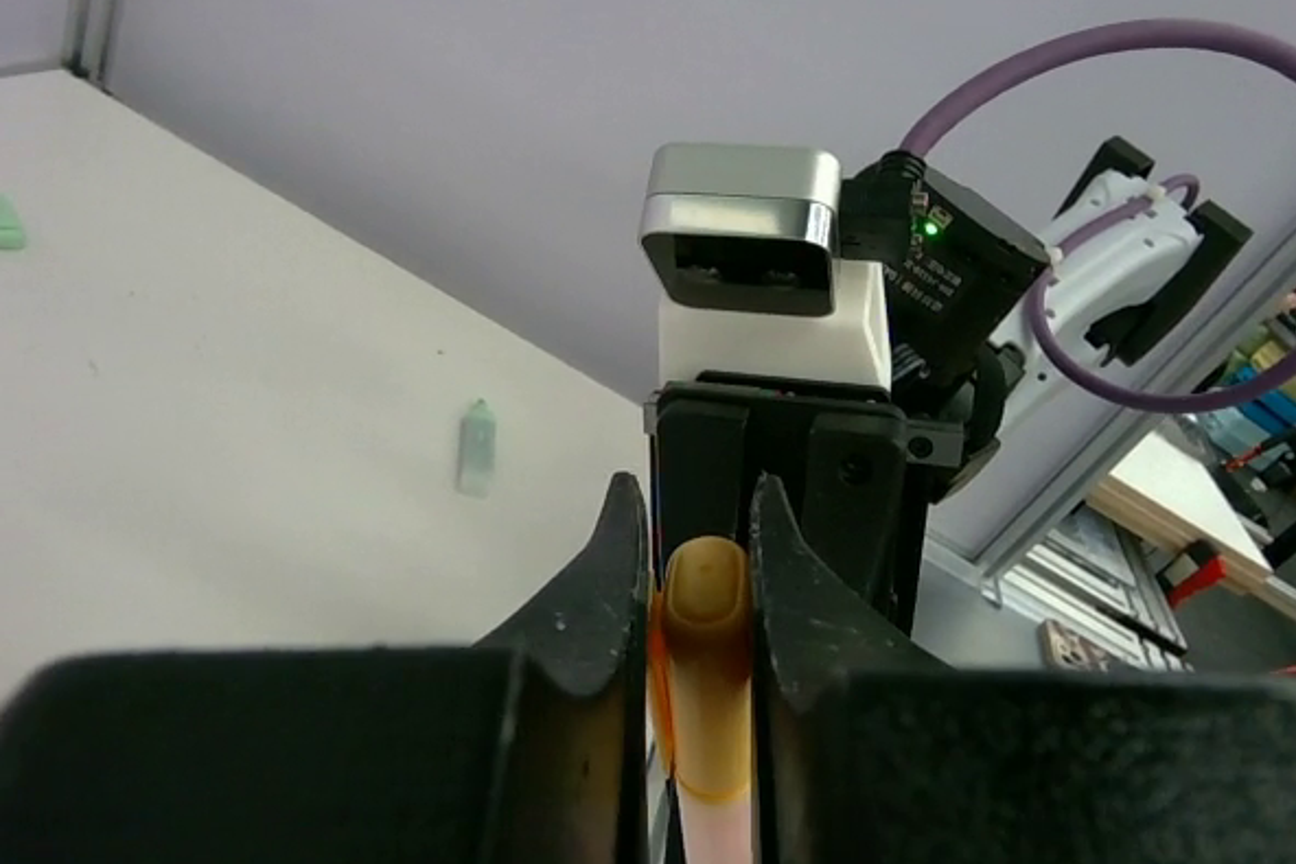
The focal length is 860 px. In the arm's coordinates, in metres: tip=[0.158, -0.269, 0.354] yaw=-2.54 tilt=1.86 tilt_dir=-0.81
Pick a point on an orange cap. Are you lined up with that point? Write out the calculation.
Orange cap: at (710, 604)
Where the gripper would land, going straight down: below the picture
Error right in the picture ≈ -0.005 m
Error up in the picture ≈ -0.039 m, after correcting for the viewing angle (in raw pixels, the point is above the landing spot)
Picture right, in the arm's axes = (cos(yaw), sin(yaw)) = (cos(-2.54), sin(-2.54)) = (-0.824, -0.566)
Picture up, in the arm's axes = (-sin(yaw), cos(yaw)) = (0.566, -0.824)
Move = error right * picture right + error up * picture up = -0.005 * (-0.824, -0.566) + (-0.039) * (0.566, -0.824) = (-0.018, 0.035) m
Goal = tip + move = (0.158, -0.269) + (-0.018, 0.035) = (0.140, -0.234) m
Distance to move = sqrt((-0.018)^2 + 0.035^2) = 0.039 m
Lined up (within 0.02 m)? 0.039 >= 0.02, so no
